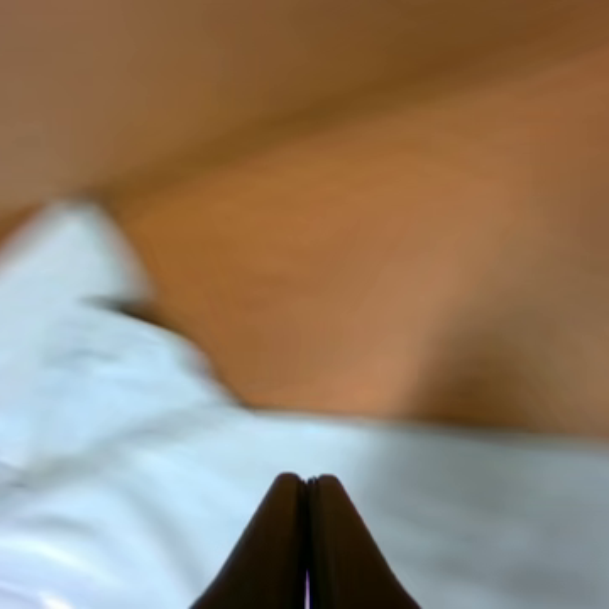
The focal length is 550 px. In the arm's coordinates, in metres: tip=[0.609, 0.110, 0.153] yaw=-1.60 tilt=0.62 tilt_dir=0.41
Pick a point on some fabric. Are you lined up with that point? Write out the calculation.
Fabric: at (36, 471)
Spot straight below the gripper: (407, 423)
Offset right in the picture ~ -0.205 m
Offset up in the picture ~ -0.035 m
Picture right, in the arm's axes = (cos(yaw), sin(yaw)) = (cos(-1.60), sin(-1.60)) = (-0.029, -1.000)
Picture up, in the arm's axes = (-sin(yaw), cos(yaw)) = (1.000, -0.029)
Move = offset right * picture right + offset up * picture up = -0.205 * (-0.029, -1.000) + (-0.035) * (1.000, -0.029) = (-0.029, 0.206) m
Goal = tip + move = (0.609, 0.110) + (-0.029, 0.206) = (0.580, 0.316) m
Distance to move = sqrt((-0.029)**2 + 0.206**2) = 0.208 m
Lined up (within 0.02 m)? 0.208 >= 0.02, so no
